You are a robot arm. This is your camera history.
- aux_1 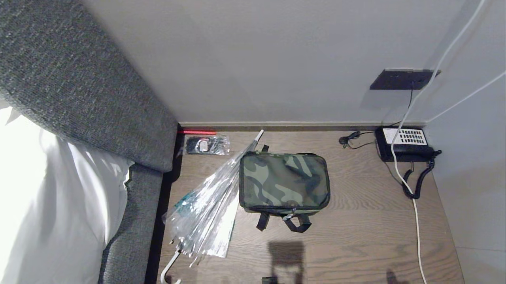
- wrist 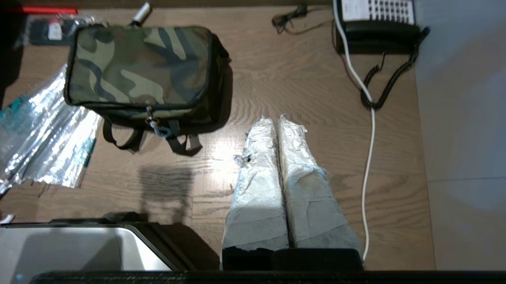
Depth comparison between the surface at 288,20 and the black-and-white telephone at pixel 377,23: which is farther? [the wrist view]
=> The surface at 288,20
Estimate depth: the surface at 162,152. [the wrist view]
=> Approx. 70.2 centimeters
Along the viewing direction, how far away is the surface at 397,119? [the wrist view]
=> Approx. 69.0 centimeters
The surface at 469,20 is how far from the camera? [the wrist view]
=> Approx. 51.8 centimeters
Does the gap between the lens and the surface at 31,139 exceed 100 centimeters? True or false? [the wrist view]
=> False
